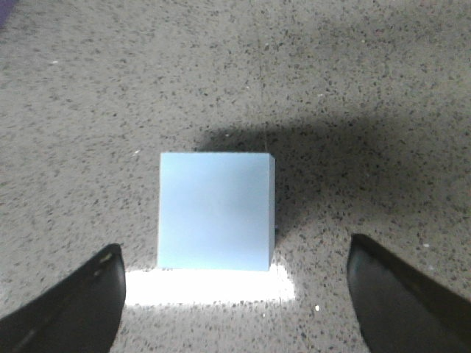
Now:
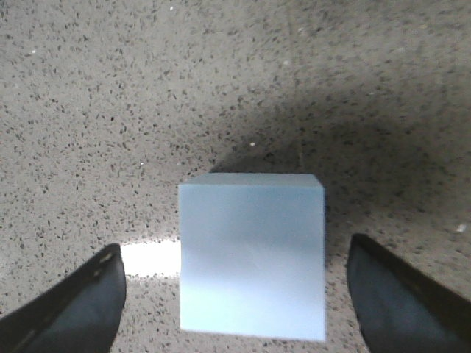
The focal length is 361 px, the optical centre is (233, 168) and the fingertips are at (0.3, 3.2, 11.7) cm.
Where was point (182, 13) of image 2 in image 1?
[175, 32]
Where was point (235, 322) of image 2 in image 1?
[198, 258]
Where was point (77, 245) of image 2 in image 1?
[80, 221]
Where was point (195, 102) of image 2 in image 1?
[182, 101]
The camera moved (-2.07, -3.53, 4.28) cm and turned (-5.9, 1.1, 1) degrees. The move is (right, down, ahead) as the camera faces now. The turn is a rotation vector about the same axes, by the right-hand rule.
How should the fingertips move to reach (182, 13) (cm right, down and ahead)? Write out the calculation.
In image 1: (175, 32)
Lens distortion: small
With the camera's turn undone = (175, 32) rotated by (5.9, -1.1, -1) degrees = (162, -12)
Disparity in y = -12 - 13 = -25 px
Pixels from centre = -12 - 168 = -180 px
Depth = (focal length × move down - pixels from centre × move ahead) / disparity = (361 × (-3.53) - (-180) × 4.28) / (-25) = (-1274.33 - (-770.4)) / (-25) = -503.93 / (-25) = 20.2 cm
Right of the camera = (x - centre x) × depth / focal length = (182 - 233) × 20.2 / 361 = -2.9 cm
Down from the camera = (y - centre y) × depth / focal length = (13 - 168) × 20.2 / 361 = -8.7 cm
From the fingertips = (right, down, depth) - fingertips = (-2.9, -8.7, 20.2) - (0.3, 3.2, 11.7) = (-3.2, -11.9, 8.5) cm
Is that point where the fingertips would close? no
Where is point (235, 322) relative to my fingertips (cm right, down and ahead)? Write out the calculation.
In image 1: (198, 258)
Lens distortion: small
With the camera's turn undone = (198, 258) rotated by (5.9, -1.1, -1) degrees = (193, 220)
Disparity in y = 220 - 322 = -102 px
Pixels from centre = 220 - 168 = 52 px
Depth = (focal length × move down - pixels from centre × move ahead) / disparity = (361 × (-3.53) - 52 × 4.28) / (-102) = (-1274.33 - 222.56) / (-102) = -1496.89 / (-102) = 14.7 cm
Right of the camera = (x - centre x) × depth / focal length = (235 - 233) × 14.7 / 361 = 0.1 cm
Down from the camera = (y - centre y) × depth / focal length = (322 - 168) × 14.7 / 361 = 6.3 cm
From the fingertips = (right, down, depth) - fingertips = (0.1, 6.3, 14.7) - (0.3, 3.2, 11.7) = (-0.2, 3.1, 3.0) cm
Is that point where the fingertips would close? no
